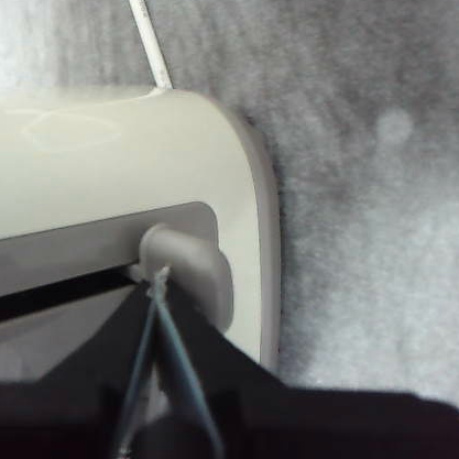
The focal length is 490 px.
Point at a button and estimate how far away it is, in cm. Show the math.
Pixel: (186, 255)
Edge pixels: (141, 241), (232, 296)
Size in the image = √((232 - 141)² + (296 - 241)²) = 106 px
Actual size ≈ 3.1 cm
Depth = focal length × actual size / size in the image = 490 × 3.1 / 106 = 14.3 cm
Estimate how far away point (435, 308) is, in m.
0.141
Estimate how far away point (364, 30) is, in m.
0.144
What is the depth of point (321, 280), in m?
0.172
